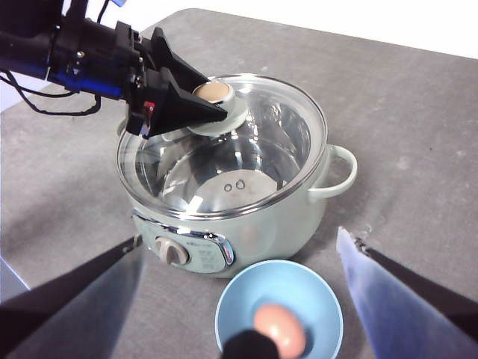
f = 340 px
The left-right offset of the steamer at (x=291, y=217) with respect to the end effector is 48mm right.
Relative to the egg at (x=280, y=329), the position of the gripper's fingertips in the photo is higher.
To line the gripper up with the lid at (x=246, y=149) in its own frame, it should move 4mm right and 65mm down.
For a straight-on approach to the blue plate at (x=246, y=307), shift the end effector 3mm right and 189mm down.
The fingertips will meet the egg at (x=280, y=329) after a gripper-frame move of 35mm right, 182mm down and 137mm forward.
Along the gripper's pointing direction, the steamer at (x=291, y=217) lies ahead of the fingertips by 187mm.
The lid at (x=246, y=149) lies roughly 357mm from the fingertips.
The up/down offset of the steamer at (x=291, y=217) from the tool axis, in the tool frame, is 87mm down.
